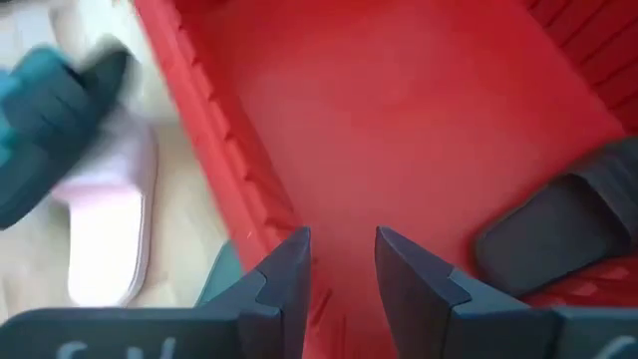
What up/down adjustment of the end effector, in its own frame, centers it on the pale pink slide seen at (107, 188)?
The up/down move of the end effector in its own frame that lines it up with the pale pink slide seen at (107, 188) is 3.2in down.
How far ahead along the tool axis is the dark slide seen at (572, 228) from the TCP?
Moving straight along its axis, the tool tip reaches the level of the dark slide seen at (572, 228) after 7.8in.
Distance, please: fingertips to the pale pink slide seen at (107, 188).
Straight-line range from the fingertips to the pale pink slide seen at (107, 188): 14.1in.
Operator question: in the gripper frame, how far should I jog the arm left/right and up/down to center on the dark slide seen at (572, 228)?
The sideways and vertical offset from the gripper's axis to the dark slide seen at (572, 228) is 10.0in to the right and 4.2in down.
